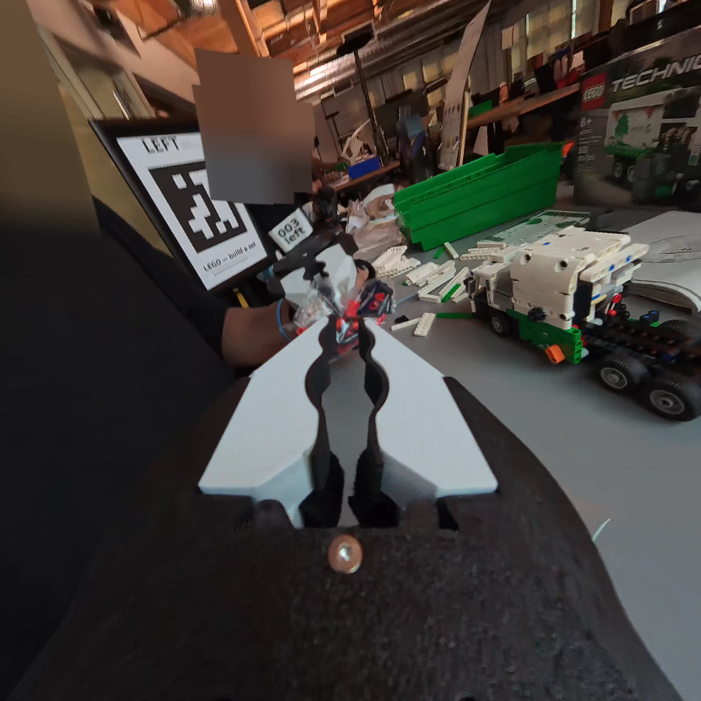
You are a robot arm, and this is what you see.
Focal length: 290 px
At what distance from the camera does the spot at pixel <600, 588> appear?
As far as I can tell, the spot at pixel <600, 588> is 1.9in from the camera.
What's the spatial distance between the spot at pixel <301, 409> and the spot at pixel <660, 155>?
The spot at pixel <660, 155> lies at a distance from the spot at pixel <301, 409> of about 23.5in.
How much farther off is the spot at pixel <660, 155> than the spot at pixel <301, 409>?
The offset in depth of the spot at pixel <660, 155> relative to the spot at pixel <301, 409> is 12.2in.
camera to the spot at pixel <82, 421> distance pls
The distance between the camera and the spot at pixel <82, 421> comes out to 8.4in.
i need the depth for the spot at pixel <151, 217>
Looking through the camera, the spot at pixel <151, 217> is about 19.9in away.
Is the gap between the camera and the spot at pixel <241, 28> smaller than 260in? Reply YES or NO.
YES
